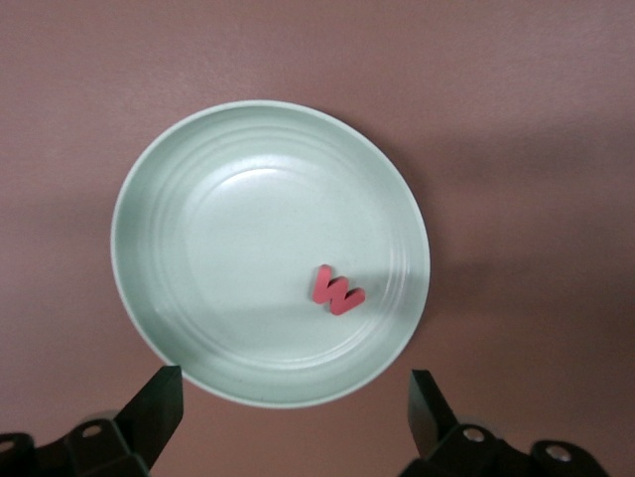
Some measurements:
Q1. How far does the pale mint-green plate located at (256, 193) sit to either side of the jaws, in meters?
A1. 0.031 meters left.

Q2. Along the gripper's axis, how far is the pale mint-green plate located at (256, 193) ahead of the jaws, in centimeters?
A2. 9.2 centimeters.

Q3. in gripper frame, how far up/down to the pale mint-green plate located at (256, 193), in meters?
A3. 0.086 meters up.

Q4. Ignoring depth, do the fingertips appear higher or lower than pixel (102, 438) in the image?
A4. Higher.

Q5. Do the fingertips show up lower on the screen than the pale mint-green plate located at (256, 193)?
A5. Yes.

